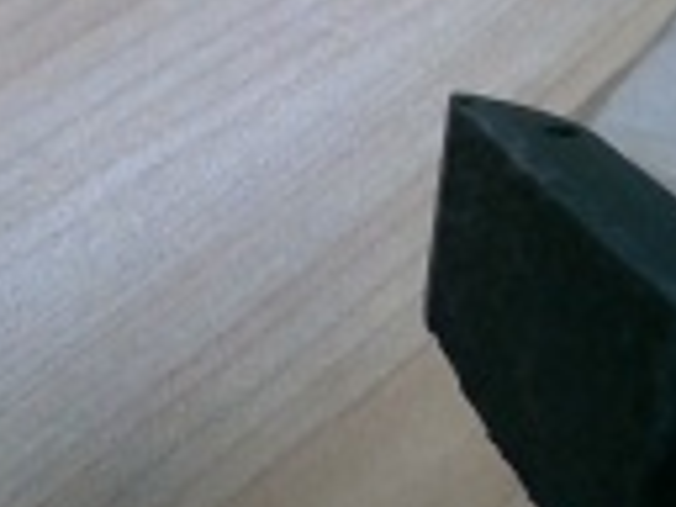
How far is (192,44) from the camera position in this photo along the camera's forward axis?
172 mm

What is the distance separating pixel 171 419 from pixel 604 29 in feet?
0.303

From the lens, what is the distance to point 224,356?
5.97 inches

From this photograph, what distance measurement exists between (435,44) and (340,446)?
6.5 cm

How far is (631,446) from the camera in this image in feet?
0.270

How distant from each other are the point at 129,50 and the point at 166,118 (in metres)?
0.013

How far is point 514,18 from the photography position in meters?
0.186

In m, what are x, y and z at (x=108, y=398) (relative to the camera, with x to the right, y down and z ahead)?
(-0.029, 0.019, 0.146)

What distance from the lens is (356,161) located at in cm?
16.9

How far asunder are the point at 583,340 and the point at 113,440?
74 mm

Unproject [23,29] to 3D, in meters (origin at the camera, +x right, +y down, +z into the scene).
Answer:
(-0.047, -0.034, 0.167)

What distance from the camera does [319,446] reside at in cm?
14.9

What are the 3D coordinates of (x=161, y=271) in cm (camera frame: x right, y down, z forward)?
(-2.4, 0.3, 15.5)

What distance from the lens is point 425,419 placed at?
0.154 metres

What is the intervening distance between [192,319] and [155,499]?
24 mm

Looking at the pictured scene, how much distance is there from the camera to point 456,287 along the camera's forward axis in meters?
0.105

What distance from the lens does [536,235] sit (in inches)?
3.62
